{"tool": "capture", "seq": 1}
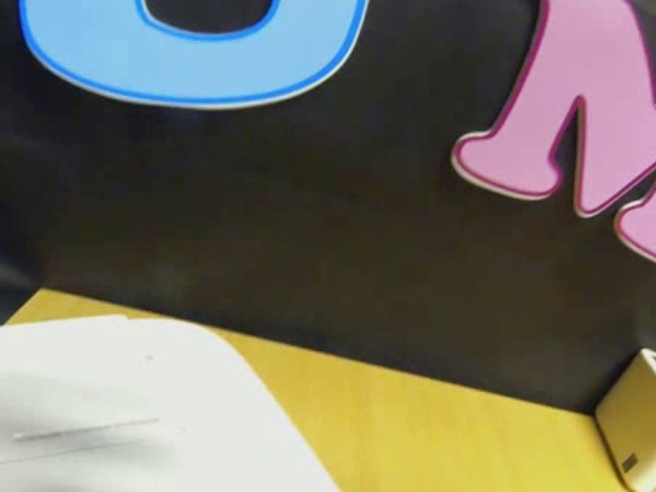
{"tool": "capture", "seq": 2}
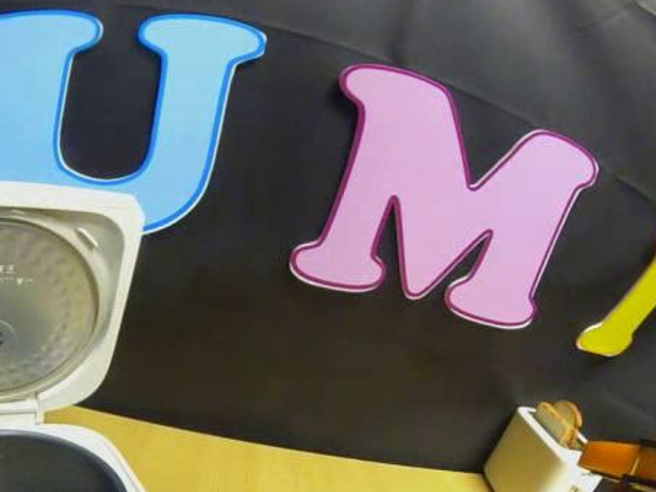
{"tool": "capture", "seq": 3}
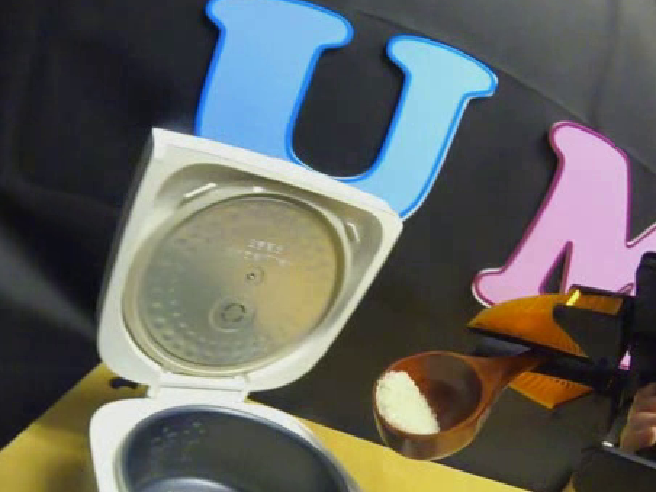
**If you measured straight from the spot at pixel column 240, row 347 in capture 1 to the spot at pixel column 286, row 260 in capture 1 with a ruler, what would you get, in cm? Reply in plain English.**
Around 17.0 centimetres, point to point.

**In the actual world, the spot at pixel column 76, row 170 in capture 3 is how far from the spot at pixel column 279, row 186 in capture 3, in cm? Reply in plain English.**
Just about 33.5 centimetres.

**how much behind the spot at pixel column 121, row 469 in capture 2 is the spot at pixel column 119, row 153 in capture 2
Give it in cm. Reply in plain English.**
12.6 centimetres, approximately.

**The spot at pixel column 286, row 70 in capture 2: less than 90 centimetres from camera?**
Yes

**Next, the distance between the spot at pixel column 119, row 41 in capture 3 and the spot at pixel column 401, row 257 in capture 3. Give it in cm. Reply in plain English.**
That's roughly 45.7 centimetres.

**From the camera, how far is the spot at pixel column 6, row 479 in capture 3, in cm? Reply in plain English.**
The depth is 33.2 centimetres.

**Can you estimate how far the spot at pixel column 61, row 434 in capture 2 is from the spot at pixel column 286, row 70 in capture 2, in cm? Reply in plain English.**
Estimated: 48.0 centimetres.

